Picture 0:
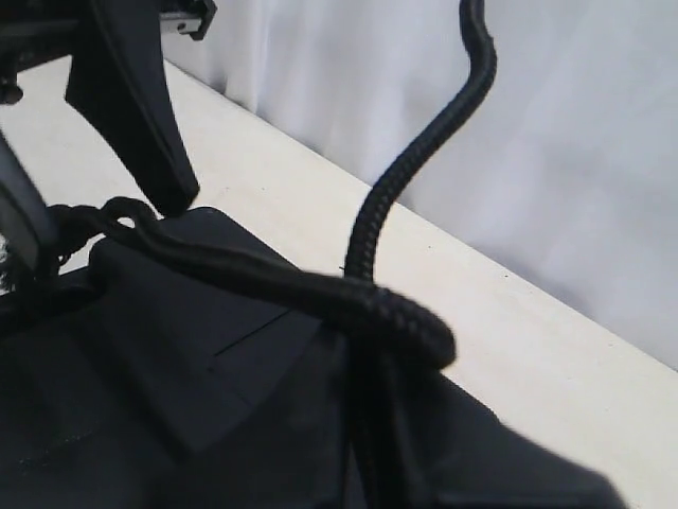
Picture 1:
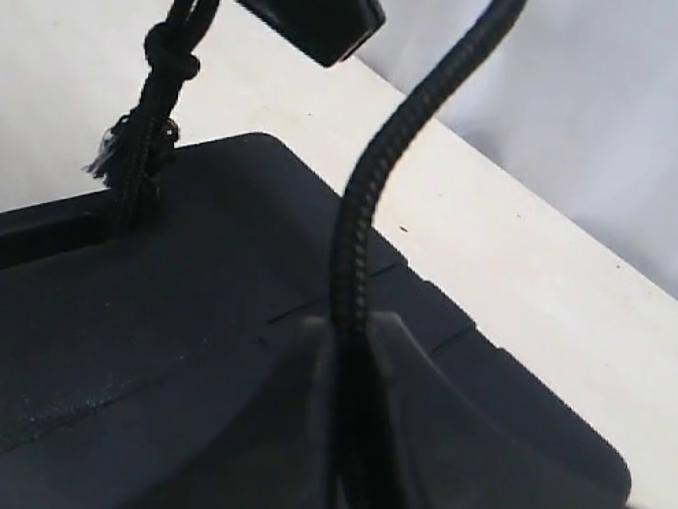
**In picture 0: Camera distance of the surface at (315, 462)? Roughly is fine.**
Roughly 61 millimeters from the viewpoint.

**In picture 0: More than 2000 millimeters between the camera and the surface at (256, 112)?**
no

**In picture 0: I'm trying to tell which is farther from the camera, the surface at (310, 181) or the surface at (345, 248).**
That would be the surface at (310, 181).

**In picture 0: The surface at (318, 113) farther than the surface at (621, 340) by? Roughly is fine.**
My estimate is 165 millimeters.

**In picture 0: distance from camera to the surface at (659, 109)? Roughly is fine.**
About 386 millimeters.

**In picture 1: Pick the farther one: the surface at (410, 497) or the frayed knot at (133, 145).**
The frayed knot at (133, 145), I'd say.

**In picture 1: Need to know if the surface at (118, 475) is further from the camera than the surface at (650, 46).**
no

